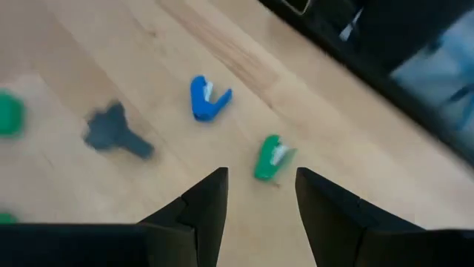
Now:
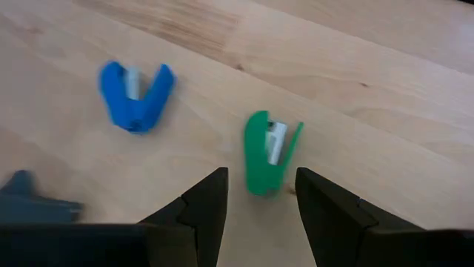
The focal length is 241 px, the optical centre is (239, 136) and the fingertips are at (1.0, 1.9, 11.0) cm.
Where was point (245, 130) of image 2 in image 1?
[263, 142]
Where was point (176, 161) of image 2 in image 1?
[217, 146]
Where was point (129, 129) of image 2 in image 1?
[198, 117]
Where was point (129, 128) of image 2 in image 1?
[199, 117]
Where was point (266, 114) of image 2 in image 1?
[278, 138]
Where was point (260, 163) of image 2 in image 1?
[266, 162]
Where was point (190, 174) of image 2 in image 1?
[223, 156]
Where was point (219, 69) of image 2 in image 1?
[258, 102]
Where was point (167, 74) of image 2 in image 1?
[229, 94]
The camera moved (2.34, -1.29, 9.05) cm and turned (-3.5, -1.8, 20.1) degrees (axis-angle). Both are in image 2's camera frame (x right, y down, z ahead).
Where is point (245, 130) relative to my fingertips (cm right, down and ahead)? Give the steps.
Match in image 1: (263, 142)
Lens distortion: small
Corrected for the turn = (263, 142) rotated by (3.5, 1.8, -20.1) degrees = (269, 118)
Disparity in x = 269 - 245 = 24 px
Pixels from centre = 269 - 239 = 30 px
Depth = (focal length * move right - pixels from centre * move ahead) / disparity = (241 * 2.34 - 30 * 9.05) / 24 = (563.94 - 271.5) / 24 = 292.44 / 24 = 12.2 cm
Right of the camera = (x - centre x) * depth / focal length = (245 - 239) * 12.2 / 241 = 0.3 cm
Down from the camera = (y - centre y) * depth / focal length = (130 - 136) * 12.2 / 241 = -0.3 cm
Offset = (right, down, depth) - fingertips = (0.3, -0.3, 12.2) - (1.0, 1.9, 11.0) = (-0.7, -2.2, 1.2) cm
Between the fingers? no
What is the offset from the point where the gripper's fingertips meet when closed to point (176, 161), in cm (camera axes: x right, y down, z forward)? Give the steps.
Match in image 1: (217, 146)
Lens distortion: small
Corrected for the turn = (217, 146) rotated by (3.5, 1.8, -20.1) degrees = (227, 137)
Disparity in x = 227 - 176 = 51 px
Pixels from centre = 227 - 239 = -12 px
Depth = (focal length * move right - pixels from centre * move ahead) / disparity = (241 * 2.34 - (-12) * 9.05) / 51 = (563.94 - (-108.6)) / 51 = 672.54 / 51 = 13.2 cm
Right of the camera = (x - centre x) * depth / focal length = (176 - 239) * 13.2 / 241 = -3.5 cm
Down from the camera = (y - centre y) * depth / focal length = (161 - 136) * 13.2 / 241 = 1.4 cm
Offset = (right, down, depth) - fingertips = (-3.5, 1.4, 13.2) - (1.0, 1.9, 11.0) = (-4.5, -0.5, 2.2) cm
Between the fingers? no
